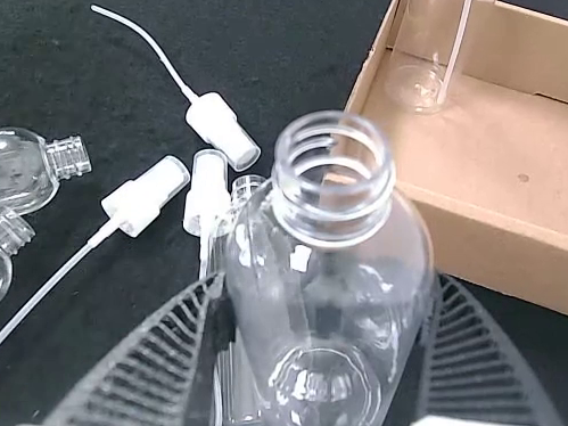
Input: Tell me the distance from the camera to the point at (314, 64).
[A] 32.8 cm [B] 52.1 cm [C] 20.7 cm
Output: A
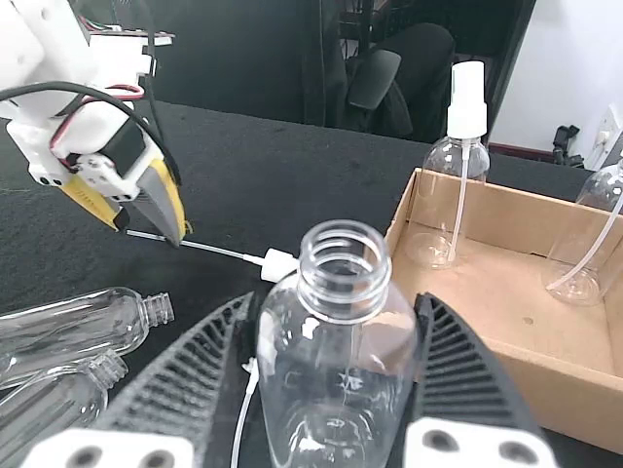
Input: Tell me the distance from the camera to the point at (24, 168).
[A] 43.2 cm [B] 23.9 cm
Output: A
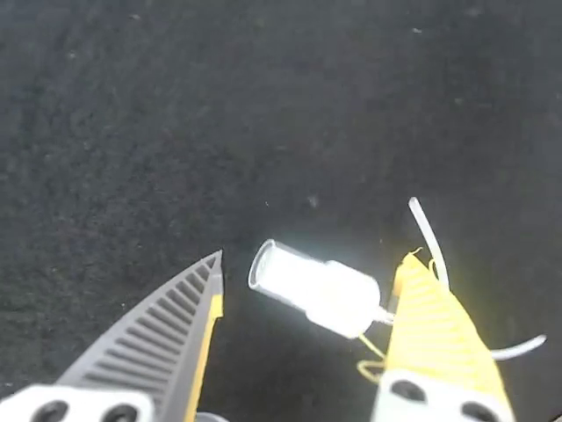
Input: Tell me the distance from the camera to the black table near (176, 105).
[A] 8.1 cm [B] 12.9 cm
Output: B
